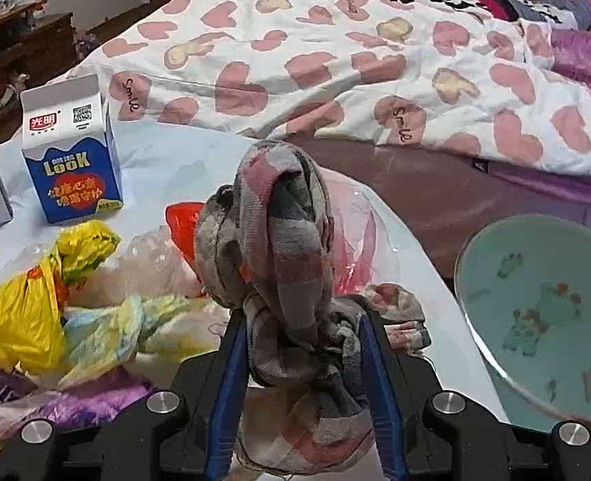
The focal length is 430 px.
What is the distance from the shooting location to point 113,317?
0.639 feet

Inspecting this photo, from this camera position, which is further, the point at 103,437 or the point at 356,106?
the point at 356,106

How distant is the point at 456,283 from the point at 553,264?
16.3 centimetres

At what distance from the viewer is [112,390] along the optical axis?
185 mm

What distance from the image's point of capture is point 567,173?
699 millimetres

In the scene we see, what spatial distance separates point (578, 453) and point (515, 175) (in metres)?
0.79

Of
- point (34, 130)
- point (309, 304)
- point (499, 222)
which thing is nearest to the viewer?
point (309, 304)

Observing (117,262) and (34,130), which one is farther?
(34,130)

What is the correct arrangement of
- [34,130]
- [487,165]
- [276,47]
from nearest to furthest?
[34,130] → [487,165] → [276,47]

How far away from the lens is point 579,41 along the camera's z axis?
1026 mm

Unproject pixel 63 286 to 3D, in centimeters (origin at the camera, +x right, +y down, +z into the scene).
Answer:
(-12.4, 2.6, 20.4)

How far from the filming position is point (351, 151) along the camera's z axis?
768mm

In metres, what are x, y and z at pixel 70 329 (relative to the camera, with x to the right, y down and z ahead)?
(-0.116, 0.047, 0.195)

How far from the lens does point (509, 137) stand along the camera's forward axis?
72.8 centimetres

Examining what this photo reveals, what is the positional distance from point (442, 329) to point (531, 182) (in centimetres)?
63.0

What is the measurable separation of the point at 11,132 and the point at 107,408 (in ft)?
6.95

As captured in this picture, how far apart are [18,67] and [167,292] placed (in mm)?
2216

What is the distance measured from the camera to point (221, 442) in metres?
0.07

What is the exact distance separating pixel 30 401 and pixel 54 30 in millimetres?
2430

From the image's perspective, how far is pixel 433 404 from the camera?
0.247 ft

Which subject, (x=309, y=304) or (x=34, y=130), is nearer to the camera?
(x=309, y=304)

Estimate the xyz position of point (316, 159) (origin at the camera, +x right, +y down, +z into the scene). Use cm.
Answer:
(4.0, -15.2, 78.5)

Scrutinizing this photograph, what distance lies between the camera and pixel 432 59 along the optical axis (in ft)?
2.66
